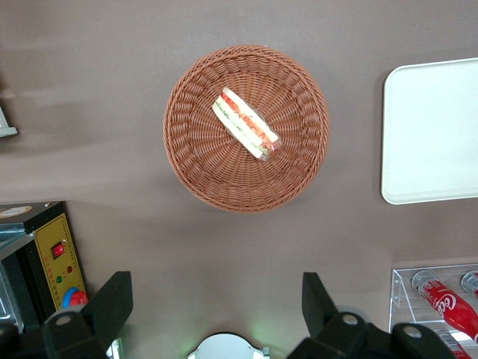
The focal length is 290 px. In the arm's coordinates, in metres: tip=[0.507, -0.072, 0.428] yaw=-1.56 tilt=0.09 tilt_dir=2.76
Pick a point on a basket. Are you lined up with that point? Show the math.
Basket: at (210, 161)
Where the gripper would land: (240, 157)
Gap right in the image ≈ -0.060 m
Gap up in the image ≈ -0.006 m
Image right, in the arm's axes = (cos(yaw), sin(yaw)) = (cos(-1.56), sin(-1.56)) = (0.011, -1.000)
Image up, in the arm's axes = (-sin(yaw), cos(yaw)) = (1.000, 0.011)
Move = gap right × image right + gap up × image up = -0.060 × (0.011, -1.000) + (-0.006) × (1.000, 0.011) = (-0.007, 0.060) m
Goal = tip + move = (0.507, -0.072) + (-0.007, 0.060) = (0.500, -0.012) m
Length of the move = √((-0.007)² + 0.060²) = 0.060 m
Lined up (within 0.02 m)? 0.060 ≥ 0.02, so no
